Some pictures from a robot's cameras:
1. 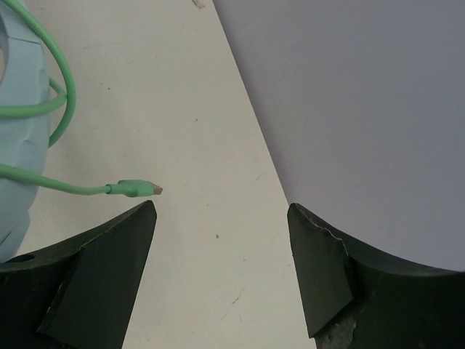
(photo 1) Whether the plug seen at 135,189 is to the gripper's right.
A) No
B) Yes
A
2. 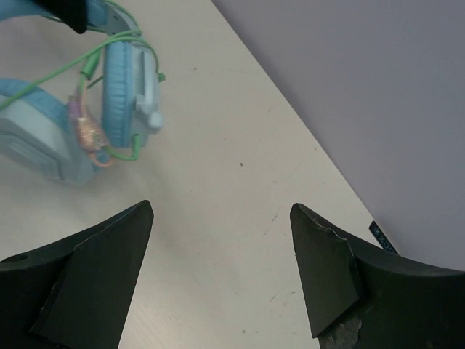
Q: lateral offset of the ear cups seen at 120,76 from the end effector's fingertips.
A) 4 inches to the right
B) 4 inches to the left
B
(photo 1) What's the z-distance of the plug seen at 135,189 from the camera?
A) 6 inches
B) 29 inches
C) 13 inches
A
